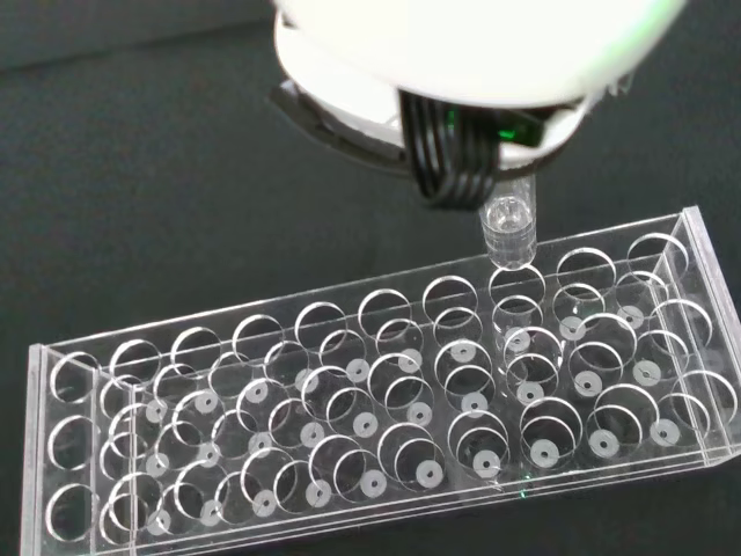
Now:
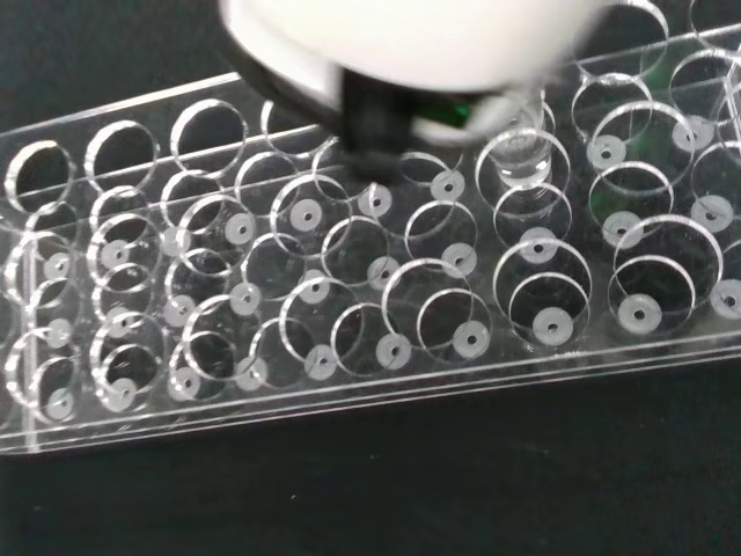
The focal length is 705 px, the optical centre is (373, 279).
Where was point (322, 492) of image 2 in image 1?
out of view
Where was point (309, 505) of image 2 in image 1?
out of view
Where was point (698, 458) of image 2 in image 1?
out of view
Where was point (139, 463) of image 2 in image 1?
out of view
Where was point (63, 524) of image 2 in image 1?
out of view
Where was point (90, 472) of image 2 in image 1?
out of view
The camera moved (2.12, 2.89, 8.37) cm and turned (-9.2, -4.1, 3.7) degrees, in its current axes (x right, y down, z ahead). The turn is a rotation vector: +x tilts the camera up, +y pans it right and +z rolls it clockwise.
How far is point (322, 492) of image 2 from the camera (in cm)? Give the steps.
Match in image 1: out of view, so can't triangulate
Depth by eye ≈ 21.6 cm
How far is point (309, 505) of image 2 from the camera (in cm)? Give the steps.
Match in image 1: out of view, so can't triangulate
Depth by eye ≈ 21.6 cm
